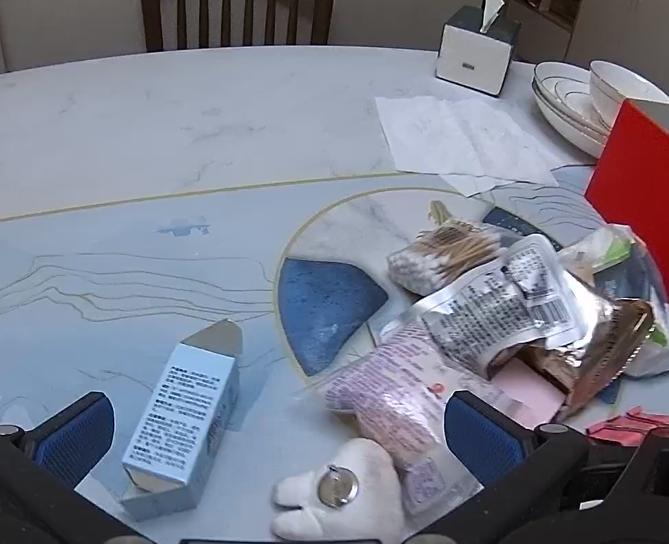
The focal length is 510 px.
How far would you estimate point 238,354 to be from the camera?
0.265 meters

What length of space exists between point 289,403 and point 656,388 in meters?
0.250

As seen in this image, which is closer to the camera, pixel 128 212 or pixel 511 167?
pixel 128 212

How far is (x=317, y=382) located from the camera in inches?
10.84

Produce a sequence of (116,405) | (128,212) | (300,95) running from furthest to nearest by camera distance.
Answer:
(300,95)
(128,212)
(116,405)

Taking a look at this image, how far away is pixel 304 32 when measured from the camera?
115.0 cm

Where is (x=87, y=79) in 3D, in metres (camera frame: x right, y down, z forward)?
(-0.277, -0.221, 0.510)

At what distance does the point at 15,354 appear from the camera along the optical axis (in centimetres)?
25.5

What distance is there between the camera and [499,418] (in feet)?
0.391

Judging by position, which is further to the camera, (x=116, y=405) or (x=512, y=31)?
(x=512, y=31)

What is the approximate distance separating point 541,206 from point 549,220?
0.020m

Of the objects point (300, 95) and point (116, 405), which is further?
point (300, 95)

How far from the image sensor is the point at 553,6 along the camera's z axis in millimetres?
2492

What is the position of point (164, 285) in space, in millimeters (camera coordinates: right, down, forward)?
(-106, 8, 310)

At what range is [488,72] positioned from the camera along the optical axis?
57.2 cm

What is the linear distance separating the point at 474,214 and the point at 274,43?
0.962 meters

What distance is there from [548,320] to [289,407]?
5.75 inches

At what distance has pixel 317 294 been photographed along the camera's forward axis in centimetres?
32.2

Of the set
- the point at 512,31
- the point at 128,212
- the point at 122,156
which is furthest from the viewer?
the point at 512,31

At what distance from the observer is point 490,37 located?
544 millimetres

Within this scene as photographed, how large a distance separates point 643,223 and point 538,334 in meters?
0.219

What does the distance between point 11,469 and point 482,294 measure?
250 millimetres

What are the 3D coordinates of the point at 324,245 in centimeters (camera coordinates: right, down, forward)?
(-0.7, -1.8, 35.6)
